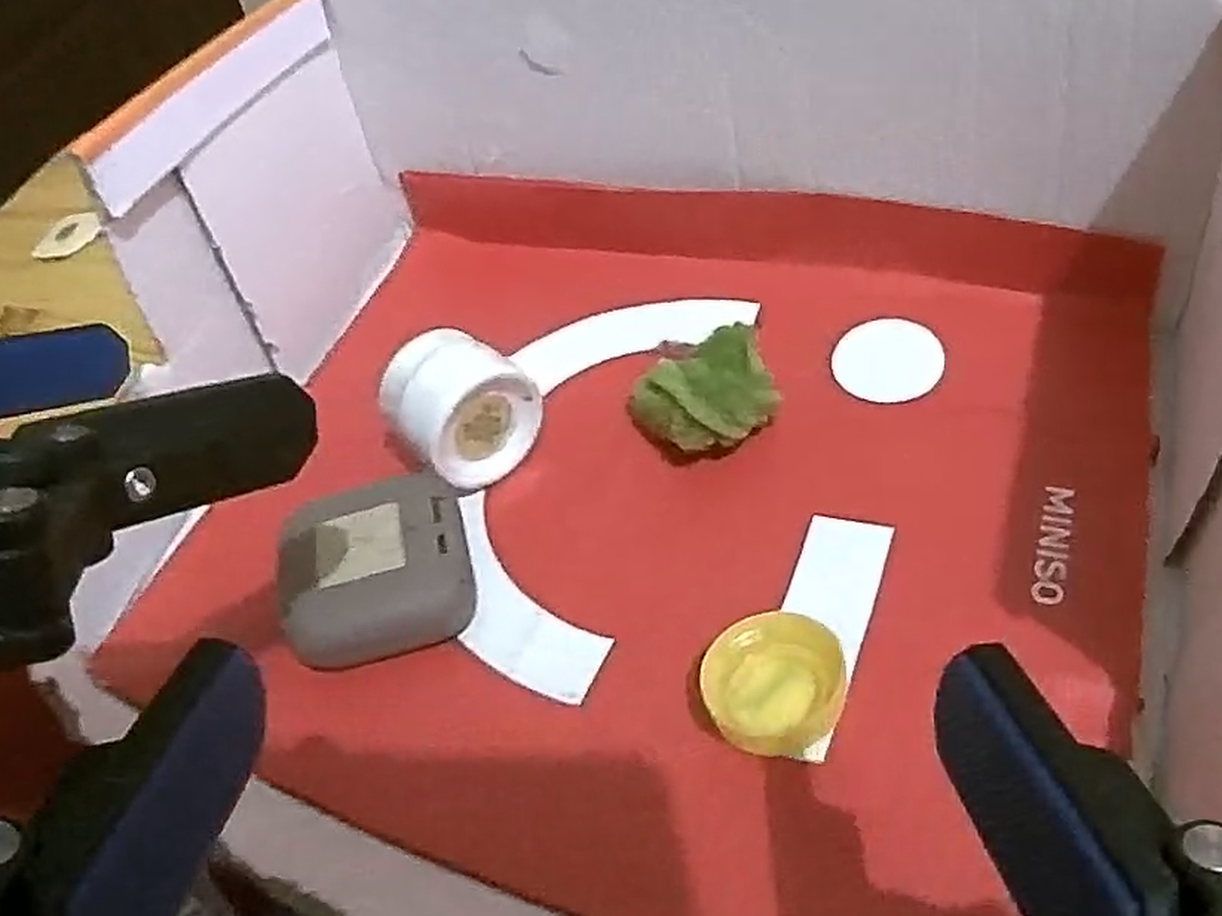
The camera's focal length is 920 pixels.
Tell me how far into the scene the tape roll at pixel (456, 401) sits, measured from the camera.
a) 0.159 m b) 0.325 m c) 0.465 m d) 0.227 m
d)
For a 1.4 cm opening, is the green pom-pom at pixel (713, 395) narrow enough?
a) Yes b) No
b)
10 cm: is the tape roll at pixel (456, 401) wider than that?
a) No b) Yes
a)
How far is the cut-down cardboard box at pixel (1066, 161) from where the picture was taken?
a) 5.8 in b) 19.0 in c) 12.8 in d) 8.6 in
d)
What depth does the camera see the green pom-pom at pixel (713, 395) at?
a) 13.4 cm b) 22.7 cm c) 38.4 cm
b)
